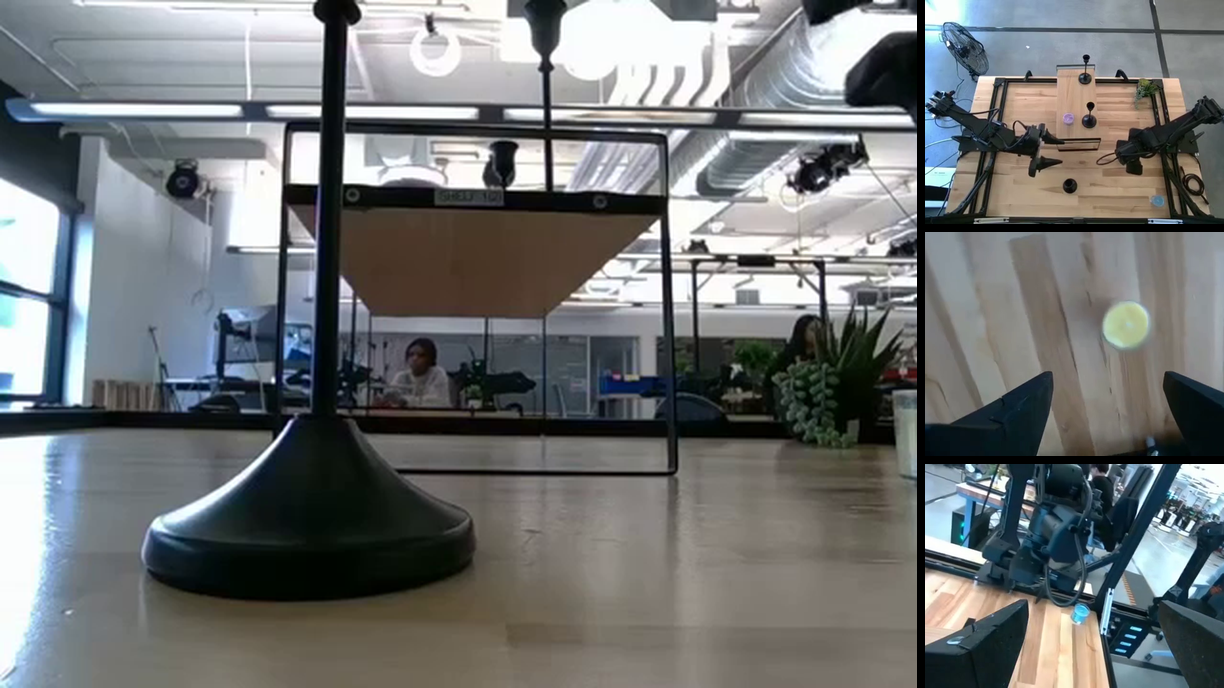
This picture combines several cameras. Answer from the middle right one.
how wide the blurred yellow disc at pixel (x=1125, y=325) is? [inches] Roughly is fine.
2 inches

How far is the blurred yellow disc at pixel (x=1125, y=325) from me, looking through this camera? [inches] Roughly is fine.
8 inches

